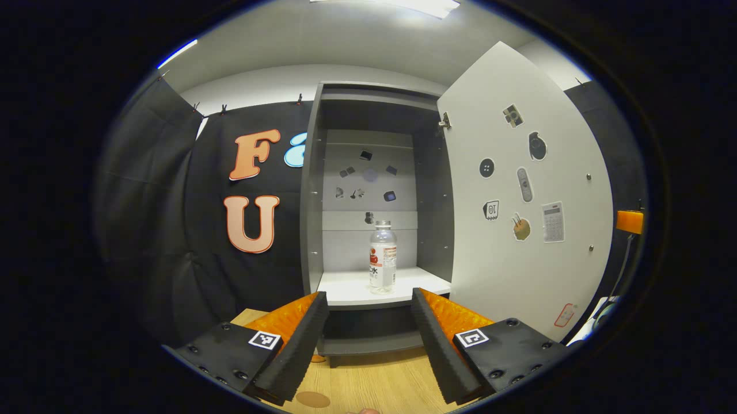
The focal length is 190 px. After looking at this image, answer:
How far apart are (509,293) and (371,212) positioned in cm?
53.1

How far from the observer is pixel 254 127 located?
82.4 cm

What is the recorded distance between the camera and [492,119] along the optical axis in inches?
10.03

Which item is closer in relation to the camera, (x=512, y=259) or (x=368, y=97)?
(x=512, y=259)

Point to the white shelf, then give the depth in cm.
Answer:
(351,287), 44.9 cm

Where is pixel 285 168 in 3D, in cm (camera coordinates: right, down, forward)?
(-39.7, -23.2, 81.6)

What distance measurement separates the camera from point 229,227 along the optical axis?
731 millimetres

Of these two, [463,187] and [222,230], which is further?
[222,230]

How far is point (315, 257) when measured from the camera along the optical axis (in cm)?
45.2

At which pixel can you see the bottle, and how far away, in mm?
(382, 257), 398 mm

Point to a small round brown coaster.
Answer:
(312, 399)

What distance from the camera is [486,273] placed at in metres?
0.287

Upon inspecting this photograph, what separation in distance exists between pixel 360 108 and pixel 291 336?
59.6cm

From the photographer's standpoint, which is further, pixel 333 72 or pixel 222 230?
pixel 333 72

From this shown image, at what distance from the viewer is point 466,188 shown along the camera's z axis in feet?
1.211

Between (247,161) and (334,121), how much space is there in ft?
1.820

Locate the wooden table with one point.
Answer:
(374, 385)

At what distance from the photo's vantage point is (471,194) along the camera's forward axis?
13.81 inches

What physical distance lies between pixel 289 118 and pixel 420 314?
3.696 feet

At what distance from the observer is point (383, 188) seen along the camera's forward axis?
0.689m

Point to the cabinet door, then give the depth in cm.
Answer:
(524, 195), 21.1 cm

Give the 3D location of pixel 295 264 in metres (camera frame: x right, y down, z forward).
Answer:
(-0.321, 0.279, 0.758)
